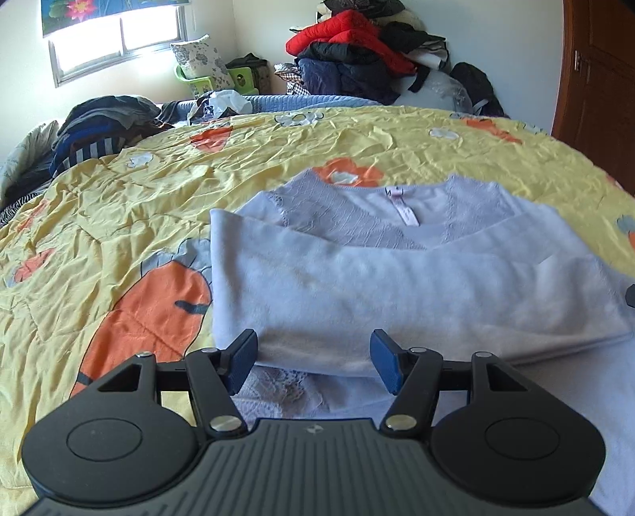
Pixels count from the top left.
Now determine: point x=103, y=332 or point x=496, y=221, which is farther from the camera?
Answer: Seen from the camera, of point x=103, y=332 and point x=496, y=221 the further one is point x=496, y=221.
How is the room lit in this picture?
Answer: Soft daylight, with an overexposed window
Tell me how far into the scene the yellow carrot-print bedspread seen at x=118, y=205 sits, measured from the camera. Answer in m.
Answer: Along the camera's viewing axis, the yellow carrot-print bedspread seen at x=118, y=205 is 0.324 m out.
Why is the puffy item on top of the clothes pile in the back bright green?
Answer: It isn't green; the puffy item on that pile is red.
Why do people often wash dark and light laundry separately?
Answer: Dye from dark fabrics can bleed and stain lighter ones.
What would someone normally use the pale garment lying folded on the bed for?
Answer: It is normally worn as clothing on the body.
